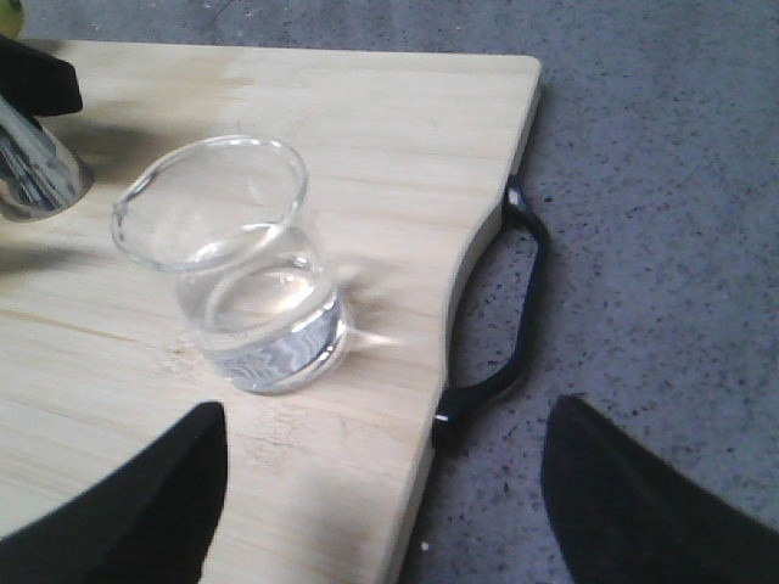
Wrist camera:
**Question:** If this photo were printed on clear film and viewed from the front, would the lemon near <9, 24> be on the left or right of the black strap handle near <458, 402>?
1. right
2. left
**Answer:** 2

**Question:** If you crop this photo a little at a time from the bottom edge, which of the black strap handle near <458, 402> or the lemon near <9, 24> gets cut off first?
1. the lemon
2. the black strap handle
**Answer:** 2

**Question:** From the camera's view, to catch the lemon near <9, 24> before it topples sideways into the black strap handle near <458, 402>, put the support on its left or right side?
1. left
2. right
**Answer:** 2

**Question:** In the OpenGL convention, where the camera looks down the negative z axis, which object has a z value nearer to zero, the black strap handle near <458, 402> or the lemon near <9, 24>?
1. the black strap handle
2. the lemon
**Answer:** 1

